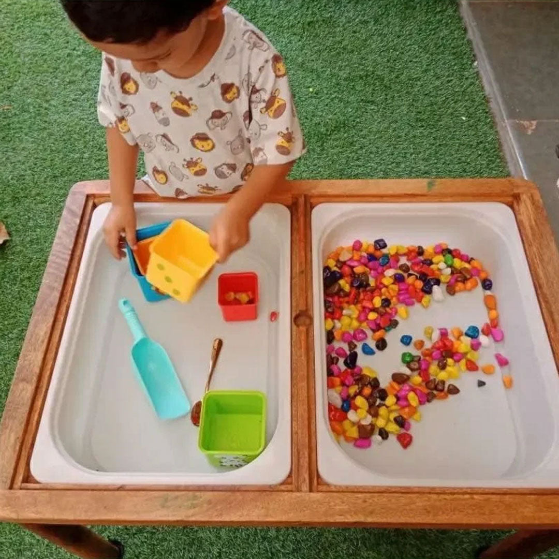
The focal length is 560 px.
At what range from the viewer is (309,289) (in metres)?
0.86

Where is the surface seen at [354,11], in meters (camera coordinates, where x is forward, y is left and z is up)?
(1.87, -0.25, 0.89)

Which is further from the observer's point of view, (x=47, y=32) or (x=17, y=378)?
(x=47, y=32)

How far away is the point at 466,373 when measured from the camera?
2.98 feet

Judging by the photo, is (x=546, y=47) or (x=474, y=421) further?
(x=546, y=47)

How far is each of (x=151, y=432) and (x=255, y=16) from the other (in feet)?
4.82

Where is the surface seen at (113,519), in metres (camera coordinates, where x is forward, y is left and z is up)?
(0.67, 0.20, -0.28)

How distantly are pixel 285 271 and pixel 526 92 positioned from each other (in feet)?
3.96

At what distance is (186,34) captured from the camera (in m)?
0.65

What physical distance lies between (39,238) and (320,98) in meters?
0.88

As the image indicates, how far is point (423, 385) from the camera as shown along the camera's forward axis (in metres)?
0.90

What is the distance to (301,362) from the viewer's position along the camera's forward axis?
2.60 ft

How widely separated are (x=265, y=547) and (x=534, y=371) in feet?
1.86

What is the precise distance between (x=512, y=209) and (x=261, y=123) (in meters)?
0.46

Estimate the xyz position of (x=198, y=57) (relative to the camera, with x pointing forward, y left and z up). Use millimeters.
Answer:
(754, 108, 297)

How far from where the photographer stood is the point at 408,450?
2.75 feet

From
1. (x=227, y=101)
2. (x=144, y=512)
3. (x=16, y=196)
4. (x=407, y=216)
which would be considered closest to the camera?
(x=144, y=512)

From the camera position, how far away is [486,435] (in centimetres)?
85

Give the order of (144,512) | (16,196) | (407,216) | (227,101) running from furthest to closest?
(16,196) > (407,216) > (227,101) > (144,512)

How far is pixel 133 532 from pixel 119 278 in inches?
18.6

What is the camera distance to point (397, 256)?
102 centimetres

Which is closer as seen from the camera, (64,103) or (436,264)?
(436,264)

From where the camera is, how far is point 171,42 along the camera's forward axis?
616 mm
